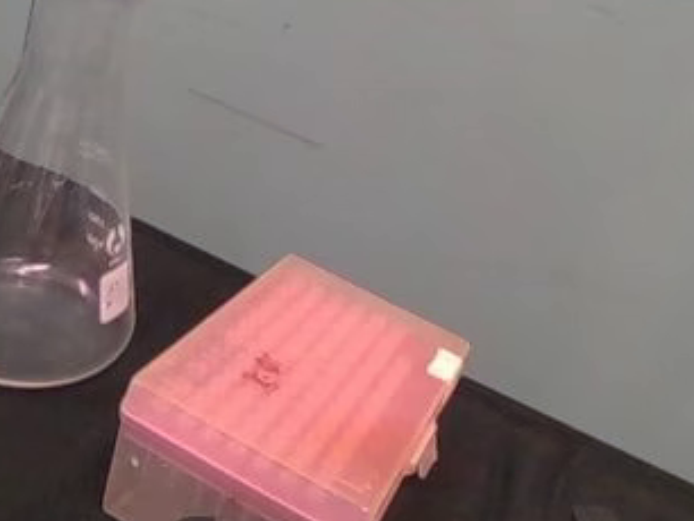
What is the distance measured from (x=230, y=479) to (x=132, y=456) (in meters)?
0.034

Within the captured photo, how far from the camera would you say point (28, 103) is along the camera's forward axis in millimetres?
294

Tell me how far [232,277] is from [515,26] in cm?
30.1

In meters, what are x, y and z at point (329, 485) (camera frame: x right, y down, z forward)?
(-0.005, 0.065, 0.260)

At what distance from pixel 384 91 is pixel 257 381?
16.22 inches

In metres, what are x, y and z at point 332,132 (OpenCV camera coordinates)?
(-0.012, -0.099, 0.689)

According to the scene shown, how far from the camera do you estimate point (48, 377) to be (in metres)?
0.325

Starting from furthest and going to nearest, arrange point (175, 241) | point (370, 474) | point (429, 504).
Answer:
point (175, 241)
point (429, 504)
point (370, 474)

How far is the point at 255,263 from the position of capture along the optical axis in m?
0.755

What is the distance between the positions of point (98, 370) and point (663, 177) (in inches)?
16.88

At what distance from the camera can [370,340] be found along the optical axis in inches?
13.01

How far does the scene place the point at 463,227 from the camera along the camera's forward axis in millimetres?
680

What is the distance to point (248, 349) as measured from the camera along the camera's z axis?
30.1 centimetres

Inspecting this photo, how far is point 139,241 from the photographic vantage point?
0.436m

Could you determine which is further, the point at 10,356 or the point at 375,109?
the point at 375,109

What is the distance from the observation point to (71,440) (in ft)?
1.030

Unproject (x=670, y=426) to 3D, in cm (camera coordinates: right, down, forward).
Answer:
(24.4, 12.6, 68.0)

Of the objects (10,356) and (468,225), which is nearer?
(10,356)

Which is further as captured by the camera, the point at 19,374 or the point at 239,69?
the point at 239,69

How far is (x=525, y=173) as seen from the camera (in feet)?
2.125

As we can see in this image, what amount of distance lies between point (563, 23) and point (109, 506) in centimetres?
45.4

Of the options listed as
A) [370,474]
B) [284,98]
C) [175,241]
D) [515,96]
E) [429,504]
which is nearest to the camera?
[370,474]
